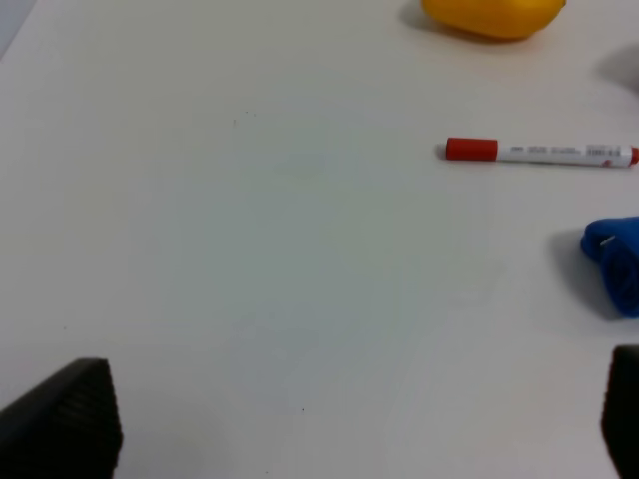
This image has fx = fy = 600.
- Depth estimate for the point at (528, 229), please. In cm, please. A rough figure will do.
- 42 centimetres
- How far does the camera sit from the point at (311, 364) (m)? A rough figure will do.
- 0.35 metres
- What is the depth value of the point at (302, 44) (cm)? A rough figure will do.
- 55 centimetres
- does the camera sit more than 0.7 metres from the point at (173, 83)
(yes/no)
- no
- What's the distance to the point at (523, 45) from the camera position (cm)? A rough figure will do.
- 56 centimetres
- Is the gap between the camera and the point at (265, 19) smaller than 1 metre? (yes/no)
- yes
